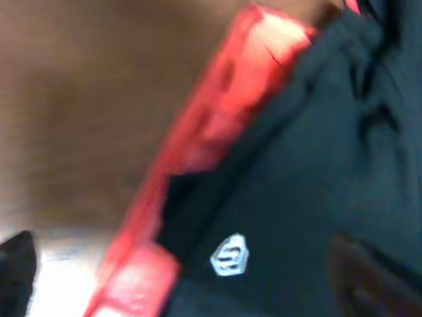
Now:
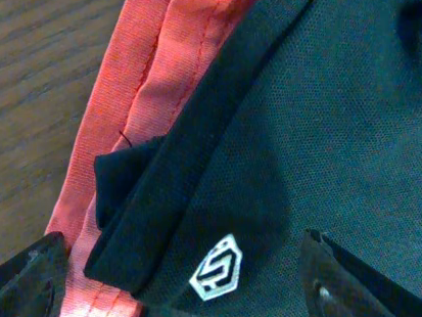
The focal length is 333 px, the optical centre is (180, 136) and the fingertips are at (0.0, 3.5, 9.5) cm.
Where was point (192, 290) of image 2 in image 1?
[211, 266]
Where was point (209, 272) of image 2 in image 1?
[223, 257]
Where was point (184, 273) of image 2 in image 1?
[207, 253]
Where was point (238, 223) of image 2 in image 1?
[246, 229]
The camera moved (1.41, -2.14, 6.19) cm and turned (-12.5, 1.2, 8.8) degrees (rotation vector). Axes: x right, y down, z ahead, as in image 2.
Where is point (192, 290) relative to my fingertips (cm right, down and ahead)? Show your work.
In image 1: (211, 266)
Lens distortion: small
Corrected for the turn = (211, 266) rotated by (12.5, -1.2, -8.8) degrees = (215, 183)
Disparity in y = 183 - 290 = -107 px
Pixels from centre = 183 - 136 = 47 px
Depth = (focal length * move down - pixels from centre * move ahead) / disparity = (333 * (-2.14) - 47 * 6.19) / (-107) = (-712.62 - 290.93) / (-107) = -1003.55 / (-107) = 9.4 cm
Right of the camera = (x - centre x) * depth / focal length = (192 - 180) * 9.4 / 333 = 0.3 cm
Down from the camera = (y - centre y) * depth / focal length = (290 - 136) * 9.4 / 333 = 4.3 cm
From the fingertips = (right, down, depth) - fingertips = (0.3, 4.3, 9.4) - (0.0, 3.5, 9.5) = (0.3, 0.8, -0.1) cm
Would closing now pinch that exact spot? yes
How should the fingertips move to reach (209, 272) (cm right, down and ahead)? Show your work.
In image 1: (223, 257)
Lens distortion: small
Corrected for the turn = (223, 257) rotated by (12.5, -1.2, -8.8) degrees = (226, 173)
Disparity in y = 173 - 272 = -99 px
Pixels from centre = 173 - 136 = 37 px
Depth = (focal length * move down - pixels from centre * move ahead) / disparity = (333 * (-2.14) - 37 * 6.19) / (-99) = (-712.62 - 229.03) / (-99) = -941.65 / (-99) = 9.5 cm
Right of the camera = (x - centre x) * depth / focal length = (209 - 180) * 9.5 / 333 = 0.8 cm
Down from the camera = (y - centre y) * depth / focal length = (272 - 136) * 9.5 / 333 = 3.9 cm
From the fingertips = (right, down, depth) - fingertips = (0.8, 3.9, 9.5) - (0.0, 3.5, 9.5) = (0.8, 0.4, 0.0) cm
Would closing now pinch that exact spot? yes
